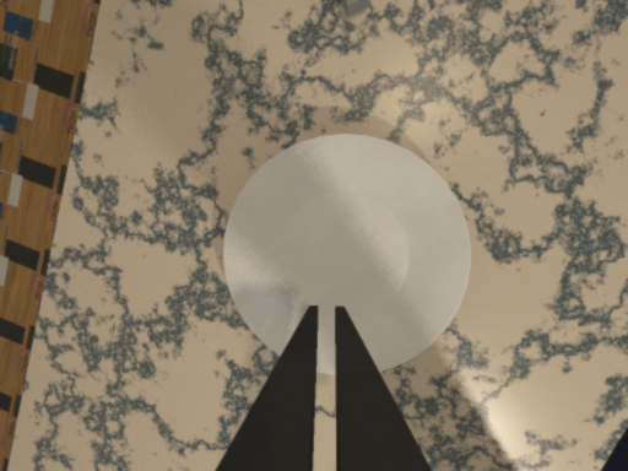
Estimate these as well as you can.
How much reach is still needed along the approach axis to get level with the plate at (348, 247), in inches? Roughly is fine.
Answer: 5 in.
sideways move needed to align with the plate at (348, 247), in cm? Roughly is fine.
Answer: Right by 2 cm.
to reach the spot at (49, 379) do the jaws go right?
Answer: No.
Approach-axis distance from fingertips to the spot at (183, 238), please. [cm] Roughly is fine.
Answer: 14 cm.
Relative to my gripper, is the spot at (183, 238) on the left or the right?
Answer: Left.
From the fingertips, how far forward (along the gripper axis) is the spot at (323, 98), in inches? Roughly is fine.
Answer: 7 in.
